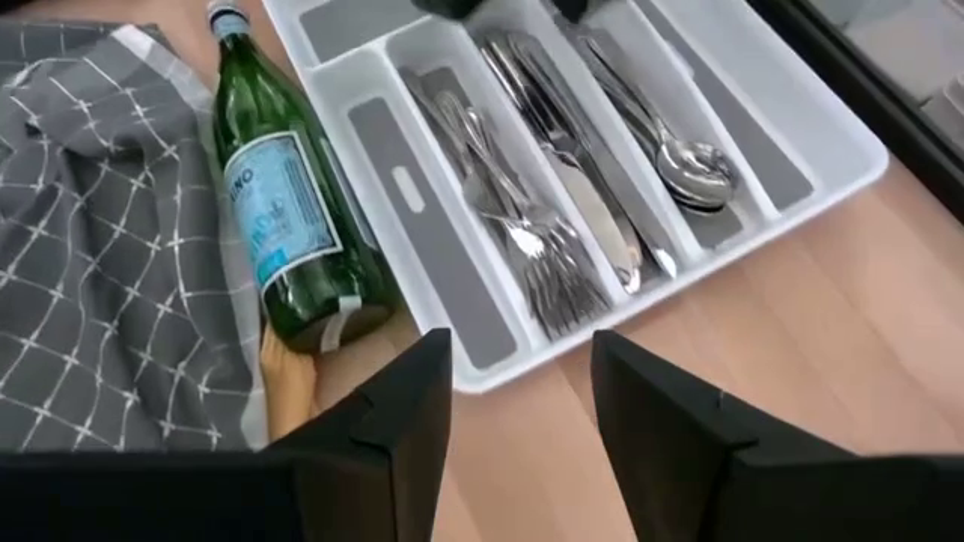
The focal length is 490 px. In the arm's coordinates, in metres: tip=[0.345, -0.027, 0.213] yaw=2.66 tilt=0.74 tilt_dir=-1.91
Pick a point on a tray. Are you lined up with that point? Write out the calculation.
Tray: pixel (738, 92)
Going straight down, the gripper lands at: (542, 421)
Gap right in the image ≈ 0.159 m
Gap up in the image ≈ 0.239 m
Image right, in the arm's axes = (cos(yaw), sin(yaw)) = (cos(2.66), sin(2.66)) = (-0.886, 0.463)
Image up, in the arm's axes = (-sin(yaw), cos(yaw)) = (-0.463, -0.886)
Move = gap right × image right + gap up × image up = 0.159 × (-0.886, 0.463) + 0.239 × (-0.463, -0.886) = (-0.252, -0.138) m
Target = tip + move = (0.345, -0.027) + (-0.252, -0.138) = (0.093, -0.165) m
Length of the move = √((-0.252)² + (-0.138)²) = 0.287 m
Lined up (within 0.02 m)? 0.287 ≥ 0.02, so no
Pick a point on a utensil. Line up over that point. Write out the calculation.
Utensil: pixel (695, 166)
Going straight down, the gripper lands at: (542, 421)
Gap right in the image ≈ 0.109 m
Gap up in the image ≈ 0.159 m
Image right, in the arm's axes = (cos(yaw), sin(yaw)) = (cos(2.66), sin(2.66)) = (-0.886, 0.463)
Image up, in the arm's axes = (-sin(yaw), cos(yaw)) = (-0.463, -0.886)
Move = gap right × image right + gap up × image up = 0.109 × (-0.886, 0.463) + 0.159 × (-0.463, -0.886) = (-0.170, -0.090) m
Target = tip + move = (0.345, -0.027) + (-0.170, -0.090) = (0.175, -0.117) m
Length of the move = √((-0.170)² + (-0.090)²) = 0.192 m
Lined up before the move (within 0.02 m)? 0.192 ≥ 0.02, so no
